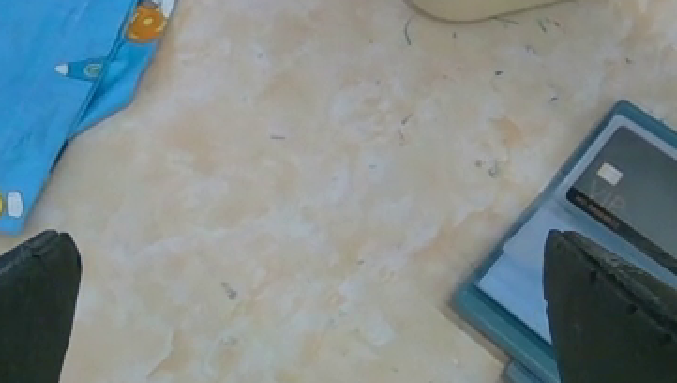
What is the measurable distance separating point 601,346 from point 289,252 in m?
0.31

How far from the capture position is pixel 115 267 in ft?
1.37

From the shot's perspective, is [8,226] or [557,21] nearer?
[8,226]

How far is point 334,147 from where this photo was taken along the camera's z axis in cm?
44.8

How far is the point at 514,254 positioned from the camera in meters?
0.40

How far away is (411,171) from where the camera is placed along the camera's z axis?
0.44 meters

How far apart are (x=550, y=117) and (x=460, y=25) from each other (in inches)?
3.09

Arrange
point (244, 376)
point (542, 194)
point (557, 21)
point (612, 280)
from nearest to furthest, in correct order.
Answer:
point (612, 280) < point (244, 376) < point (542, 194) < point (557, 21)

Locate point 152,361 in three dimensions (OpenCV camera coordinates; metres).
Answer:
(-0.091, 0.083, 0.398)

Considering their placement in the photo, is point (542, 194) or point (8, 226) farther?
point (542, 194)

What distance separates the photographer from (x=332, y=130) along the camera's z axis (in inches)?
17.81

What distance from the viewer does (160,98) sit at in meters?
0.46

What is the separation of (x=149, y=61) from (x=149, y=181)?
7.4 centimetres

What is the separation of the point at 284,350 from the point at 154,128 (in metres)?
0.15

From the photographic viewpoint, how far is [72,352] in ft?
1.31

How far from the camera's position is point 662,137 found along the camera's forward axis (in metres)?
0.44

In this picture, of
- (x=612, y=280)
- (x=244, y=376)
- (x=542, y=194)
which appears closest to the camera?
(x=612, y=280)

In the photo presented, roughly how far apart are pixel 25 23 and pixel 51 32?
1.6 cm

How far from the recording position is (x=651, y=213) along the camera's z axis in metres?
0.42

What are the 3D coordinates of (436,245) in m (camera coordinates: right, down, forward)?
(0.050, 0.027, 0.424)

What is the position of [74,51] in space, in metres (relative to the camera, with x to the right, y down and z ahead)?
(-0.153, -0.081, 0.458)

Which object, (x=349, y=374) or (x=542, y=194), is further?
(x=542, y=194)

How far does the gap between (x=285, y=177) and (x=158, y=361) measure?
0.12 metres
